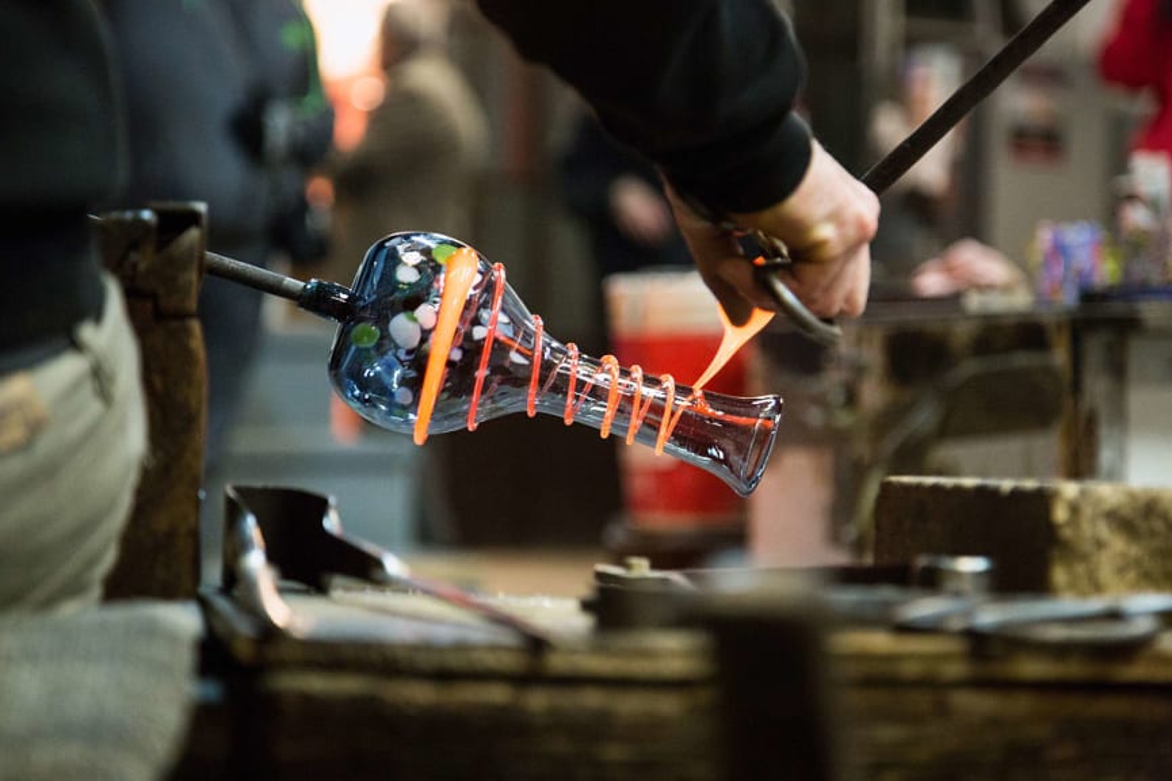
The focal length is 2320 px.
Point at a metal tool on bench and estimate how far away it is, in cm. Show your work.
Location: (317, 559)
Edge pixels: (225, 532), (550, 637)
Size in pixels = √((550 - 225)² + (637 - 532)²) = 342 px
Real size ≈ 19.3 cm
Distance from the camera = focal length × real size / size in pixels = 2320 × 19.3 / 342 = 130.9 cm
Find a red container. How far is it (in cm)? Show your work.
Location: (680, 353)
Edge pixels: (661, 271), (683, 529)
Size in pixels = √((683 - 661)² + (529 - 271)²) = 259 px
Real size ≈ 39.2 cm
Distance from the camera = focal length × real size / size in pixels = 2320 × 39.2 / 259 = 351.1 cm
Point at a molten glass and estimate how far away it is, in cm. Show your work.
Location: (508, 364)
Edge pixels: (350, 311), (768, 449)
Size in pixels = √((768 - 350)² + (449 - 311)²) = 440 px
Real size ≈ 23.9 cm
Distance from the camera = focal length × real size / size in pixels = 2320 × 23.9 / 440 = 126.0 cm
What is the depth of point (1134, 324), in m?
2.201
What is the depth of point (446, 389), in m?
1.250
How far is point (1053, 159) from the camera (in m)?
5.114
